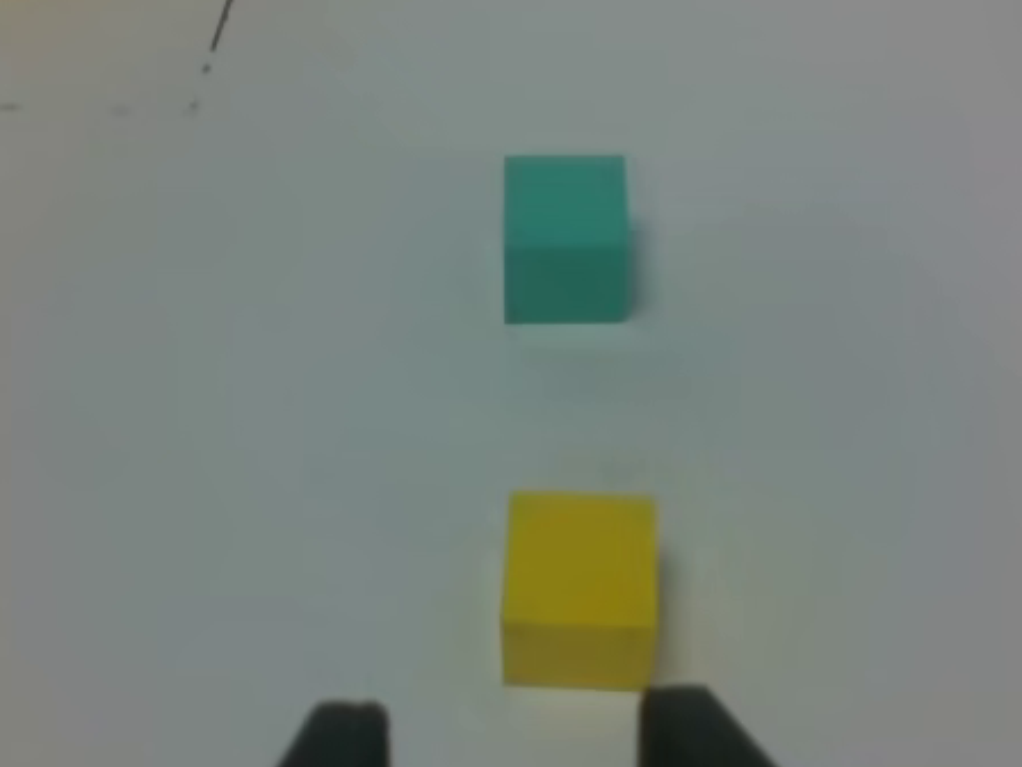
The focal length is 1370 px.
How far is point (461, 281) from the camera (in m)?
0.45
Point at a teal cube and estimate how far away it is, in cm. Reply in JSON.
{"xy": [564, 238], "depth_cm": 41.2}
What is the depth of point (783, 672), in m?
0.36
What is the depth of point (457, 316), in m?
0.44
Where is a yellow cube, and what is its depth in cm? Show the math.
Position in the image: (580, 587)
Endpoints: (580, 494), (580, 688)
Size in the image = 688 - 494 = 194 px
Actual size ≈ 5.0 cm
Depth = focal length * actual size / size in the image = 1370 * 5.0 / 194 = 35.3 cm
